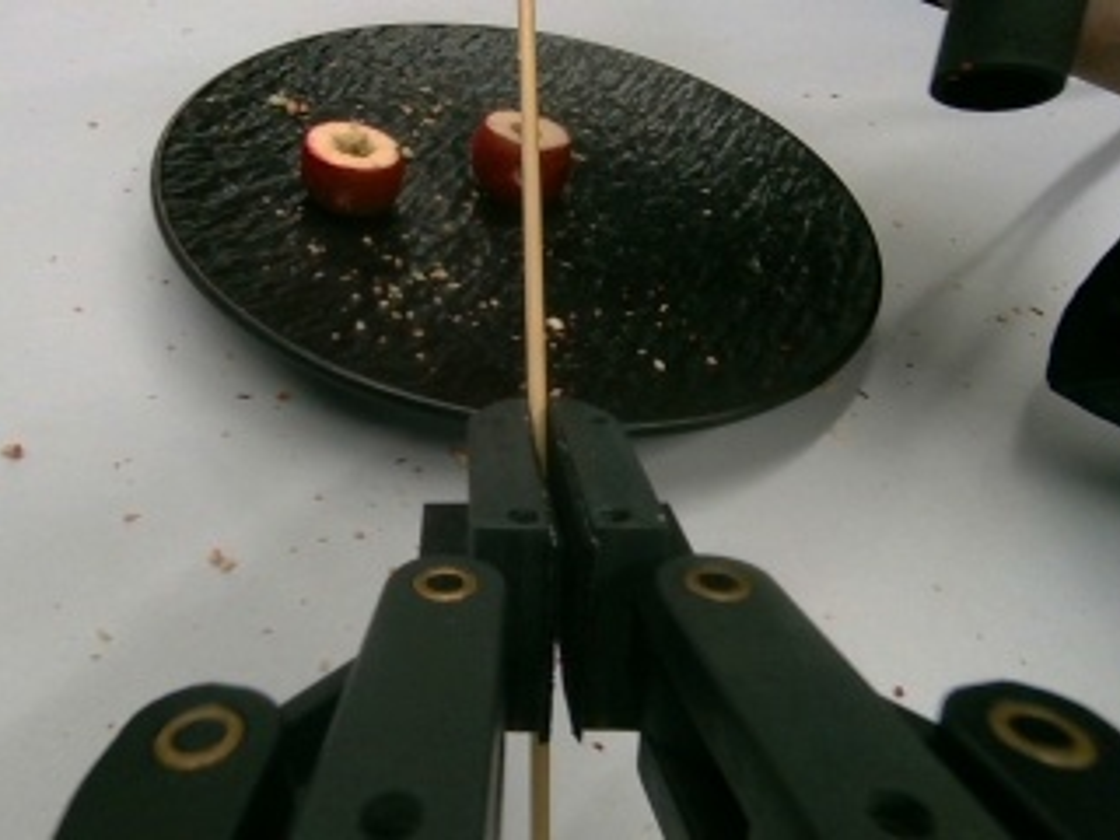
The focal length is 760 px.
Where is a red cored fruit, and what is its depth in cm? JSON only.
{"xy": [351, 166], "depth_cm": 20.4}
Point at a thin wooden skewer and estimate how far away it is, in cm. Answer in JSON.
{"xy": [537, 435], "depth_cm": 9.8}
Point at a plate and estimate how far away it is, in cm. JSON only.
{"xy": [712, 260], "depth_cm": 22.6}
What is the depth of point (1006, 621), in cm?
16.2
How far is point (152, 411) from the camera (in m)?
0.17
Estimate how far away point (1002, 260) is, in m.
0.27
